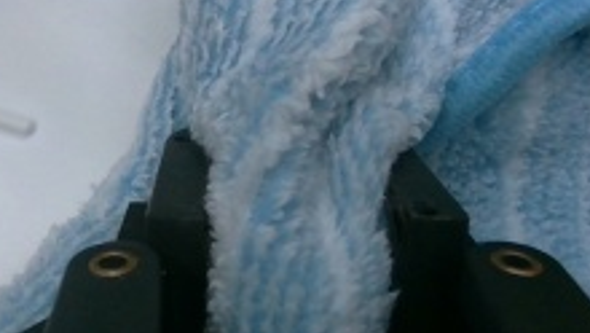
Input: Give me the depth of point column 164, row 175. Give it in meters.
Output: 0.077
Input: Can you estimate how far point column 100, row 205 is from point column 382, row 98? Give it in meters.
Output: 0.046
Input: What's the difference between how far point column 572, row 200 is and how far point column 315, row 264 is from the camera? Give it in meters.
Output: 0.030
Input: Tell me how far into the scene point column 100, row 205 sits, measured from the camera. Give it in meters.
Output: 0.090
Input: please estimate depth for point column 382, row 98
Give it in meters.
Output: 0.080
Input: how far is it point column 164, row 175 to point column 572, row 200
Give it in meters.
Output: 0.067
Input: Which is closer to where the photo was taken from, point column 226, row 60 or point column 451, row 143?
Output: point column 226, row 60
